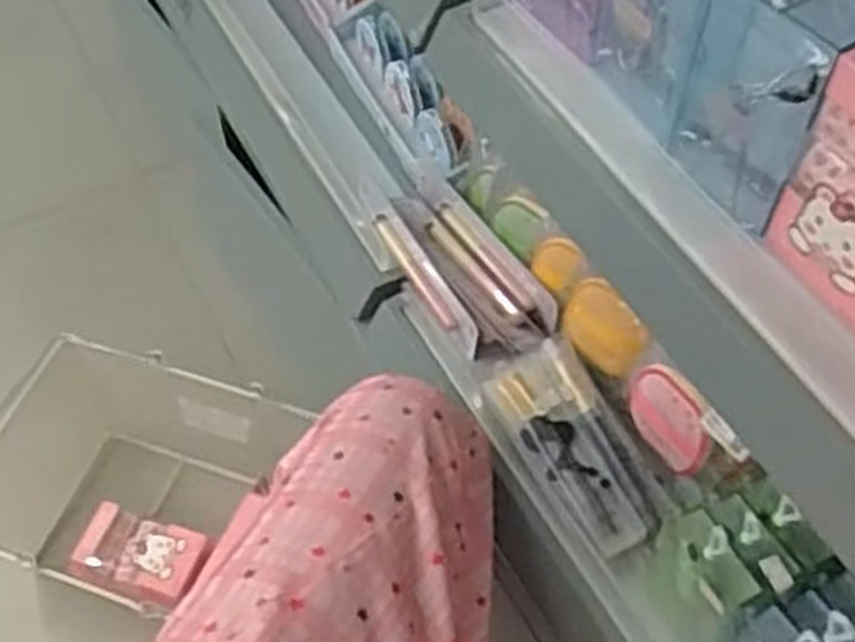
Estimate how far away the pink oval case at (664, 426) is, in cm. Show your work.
Opposite edges: (633, 376), (708, 456)
Physical span ~ 7.4 cm
Span in the image = sqrt((708 - 633)**2 + (456 - 376)**2) = 110 px
Focal length ~ 1040 px
Depth = focal length * physical span / span in the image = 1040 * 7.4 / 110 = 70.0 cm
